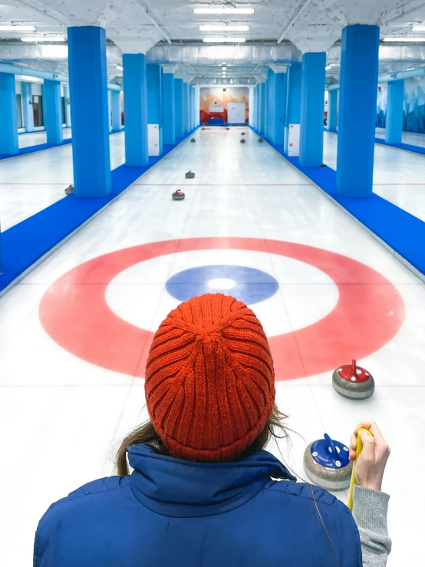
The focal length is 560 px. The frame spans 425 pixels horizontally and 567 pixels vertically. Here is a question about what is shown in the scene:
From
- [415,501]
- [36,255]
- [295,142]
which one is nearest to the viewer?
[415,501]

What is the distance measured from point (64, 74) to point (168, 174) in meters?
15.2

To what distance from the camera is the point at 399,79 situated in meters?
27.7

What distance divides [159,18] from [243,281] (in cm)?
1042

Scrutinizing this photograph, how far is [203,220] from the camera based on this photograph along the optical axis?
1020 cm

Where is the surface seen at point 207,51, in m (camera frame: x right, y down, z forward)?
(-0.18, -8.26, 19.83)

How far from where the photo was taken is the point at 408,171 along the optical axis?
17.5m

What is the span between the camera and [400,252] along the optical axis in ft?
24.8

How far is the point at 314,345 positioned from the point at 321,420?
3.97 feet

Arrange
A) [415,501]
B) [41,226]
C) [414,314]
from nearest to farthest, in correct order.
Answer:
[415,501] → [414,314] → [41,226]

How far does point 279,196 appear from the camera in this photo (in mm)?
12938

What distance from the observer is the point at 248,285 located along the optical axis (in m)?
6.50

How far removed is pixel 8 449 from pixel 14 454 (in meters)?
0.08

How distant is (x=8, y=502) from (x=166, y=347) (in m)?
2.28

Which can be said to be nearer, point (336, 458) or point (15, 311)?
point (336, 458)

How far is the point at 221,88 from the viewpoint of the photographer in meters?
60.2

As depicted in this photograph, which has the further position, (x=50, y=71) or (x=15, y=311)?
(x=50, y=71)

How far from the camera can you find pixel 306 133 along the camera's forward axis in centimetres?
1842

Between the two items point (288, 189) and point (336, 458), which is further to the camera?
point (288, 189)

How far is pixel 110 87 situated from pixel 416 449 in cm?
3709

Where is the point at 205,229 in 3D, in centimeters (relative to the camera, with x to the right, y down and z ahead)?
(-11, -91, 945)

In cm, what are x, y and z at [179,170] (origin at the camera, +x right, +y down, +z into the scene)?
(-109, -368, 1812)

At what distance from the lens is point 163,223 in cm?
992
